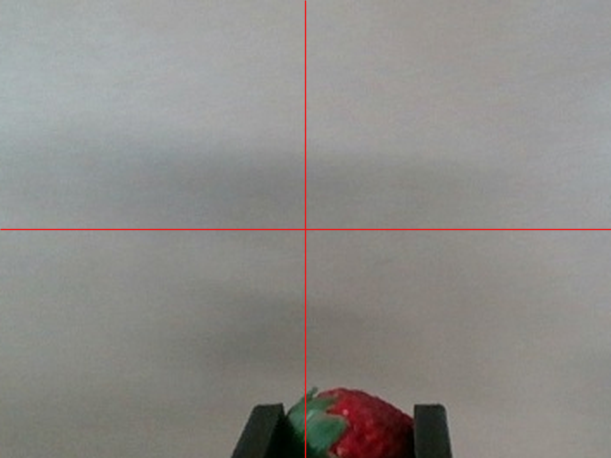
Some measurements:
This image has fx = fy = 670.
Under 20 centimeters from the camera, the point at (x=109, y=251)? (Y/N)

N.

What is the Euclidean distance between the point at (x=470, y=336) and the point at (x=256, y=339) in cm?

About 9.7 centimeters.

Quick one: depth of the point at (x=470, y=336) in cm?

About 28.3 centimeters.

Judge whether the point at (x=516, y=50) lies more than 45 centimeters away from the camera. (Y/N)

N.

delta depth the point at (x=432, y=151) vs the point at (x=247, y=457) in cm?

About 14.1 centimeters.

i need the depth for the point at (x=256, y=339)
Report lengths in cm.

About 31.1 centimeters.

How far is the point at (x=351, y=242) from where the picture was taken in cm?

About 29.5 centimeters.

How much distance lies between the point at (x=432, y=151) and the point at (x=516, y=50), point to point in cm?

About 5.5 centimeters.

